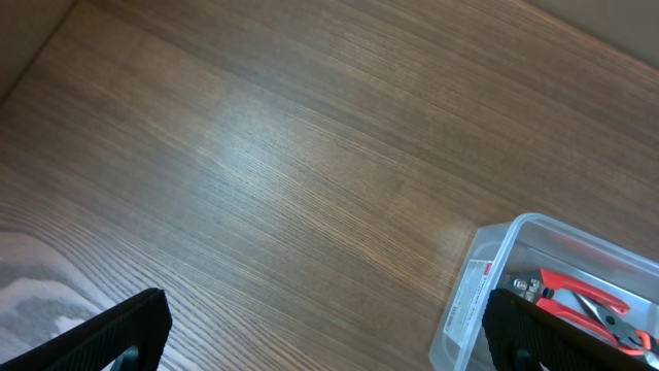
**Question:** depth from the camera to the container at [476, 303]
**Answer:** 29.0cm

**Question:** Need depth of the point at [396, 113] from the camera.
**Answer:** 40.4cm

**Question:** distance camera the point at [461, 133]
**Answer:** 40.0cm

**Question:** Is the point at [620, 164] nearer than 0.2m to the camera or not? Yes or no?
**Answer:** No

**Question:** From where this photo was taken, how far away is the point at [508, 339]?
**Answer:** 8.4cm

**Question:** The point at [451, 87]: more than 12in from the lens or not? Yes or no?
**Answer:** Yes

